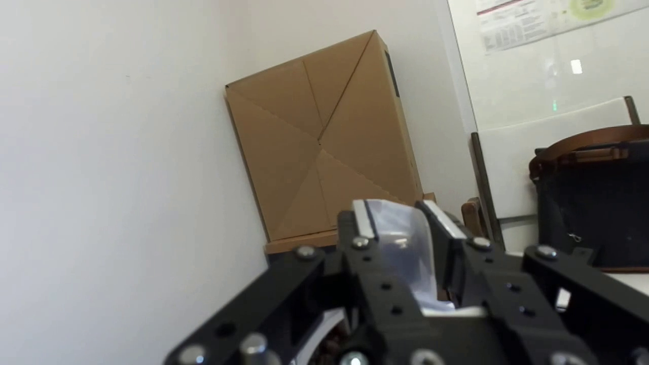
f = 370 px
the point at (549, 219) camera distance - 115.9cm
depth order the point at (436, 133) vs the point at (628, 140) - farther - the point at (436, 133)
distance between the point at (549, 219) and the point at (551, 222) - 1.4cm
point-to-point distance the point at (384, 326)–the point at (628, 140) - 123.2cm
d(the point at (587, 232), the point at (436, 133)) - 52.3cm
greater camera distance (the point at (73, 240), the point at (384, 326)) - the point at (73, 240)
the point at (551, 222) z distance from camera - 115.0cm
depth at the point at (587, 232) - 105.9cm
